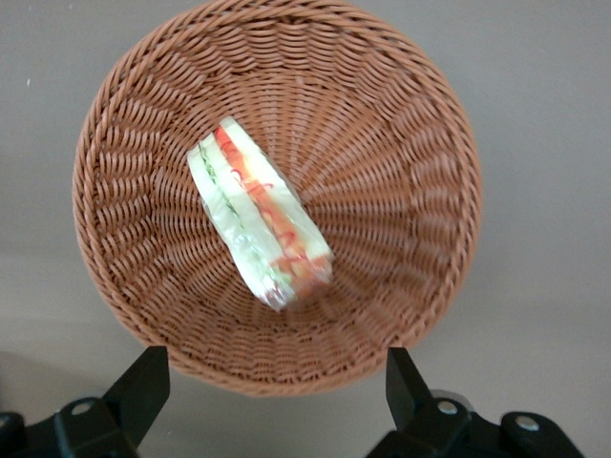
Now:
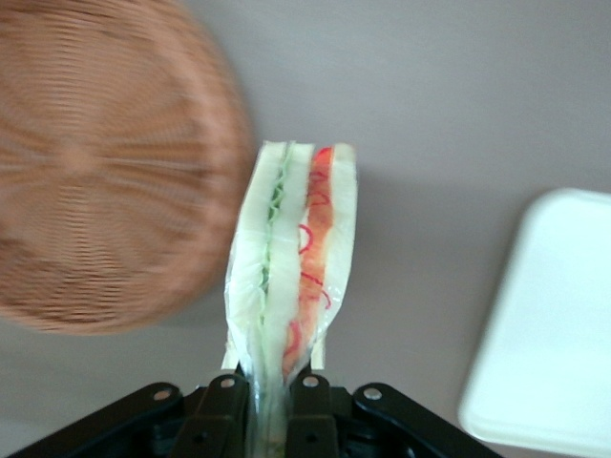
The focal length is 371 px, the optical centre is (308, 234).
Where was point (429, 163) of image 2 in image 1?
out of view
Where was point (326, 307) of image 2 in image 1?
moved
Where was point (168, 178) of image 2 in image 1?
[374, 222]
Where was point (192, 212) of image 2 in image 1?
[399, 253]
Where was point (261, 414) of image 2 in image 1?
moved
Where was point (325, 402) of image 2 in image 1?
on the gripper
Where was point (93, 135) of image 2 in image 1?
[298, 185]
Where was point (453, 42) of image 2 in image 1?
out of view
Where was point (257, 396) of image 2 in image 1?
moved
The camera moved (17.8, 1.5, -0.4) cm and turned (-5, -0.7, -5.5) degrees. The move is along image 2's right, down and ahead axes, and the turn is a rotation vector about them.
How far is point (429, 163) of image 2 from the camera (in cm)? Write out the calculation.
Match in image 1: out of view, so can't triangulate
Estimated depth ≈ 31.1 cm
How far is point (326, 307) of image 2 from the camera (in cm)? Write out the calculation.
Match in image 1: it moved, so can't triangulate
Estimated depth ≈ 13.7 cm
